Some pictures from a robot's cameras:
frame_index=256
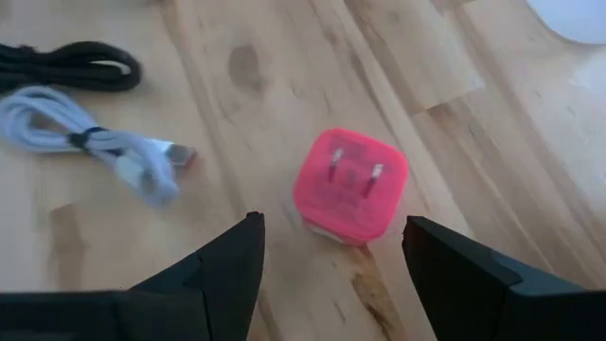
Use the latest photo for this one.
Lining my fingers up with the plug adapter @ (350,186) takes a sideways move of 0.5 cm to the right.
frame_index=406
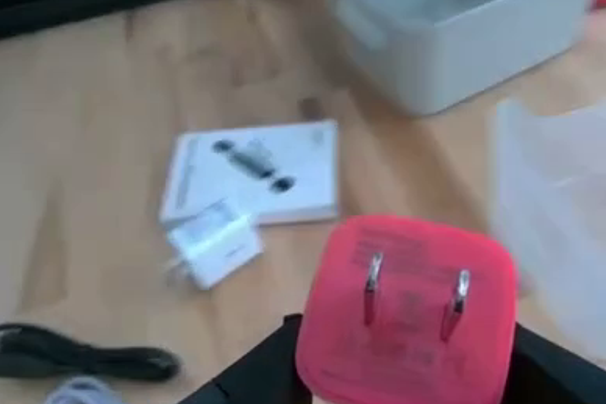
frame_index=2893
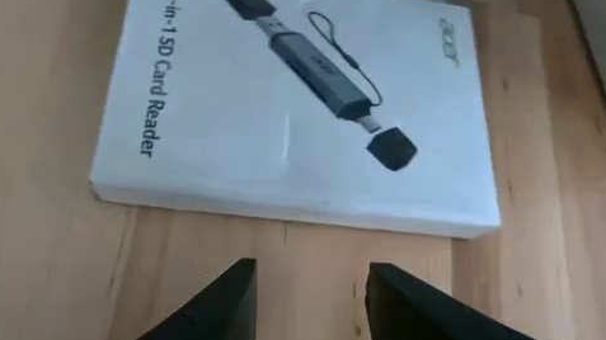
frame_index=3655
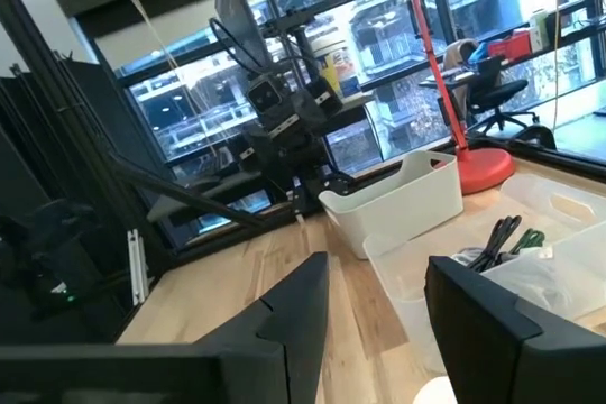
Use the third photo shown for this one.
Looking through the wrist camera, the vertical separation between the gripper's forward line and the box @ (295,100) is 4.1 cm up.
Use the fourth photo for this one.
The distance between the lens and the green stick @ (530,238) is 37.4 cm.
